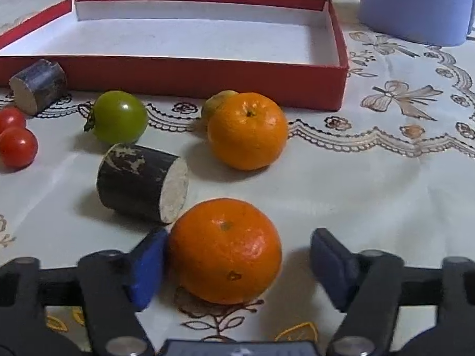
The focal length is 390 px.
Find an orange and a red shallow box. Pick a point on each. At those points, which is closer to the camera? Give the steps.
Orange: pixel (223, 246), depth ~ 13.4 cm
Red shallow box: pixel (186, 45), depth ~ 37.2 cm
Comparison: 13.4 < 37.2
Closer to the camera: orange
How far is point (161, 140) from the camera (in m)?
0.241
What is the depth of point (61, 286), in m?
0.083
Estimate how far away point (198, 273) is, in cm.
13.4
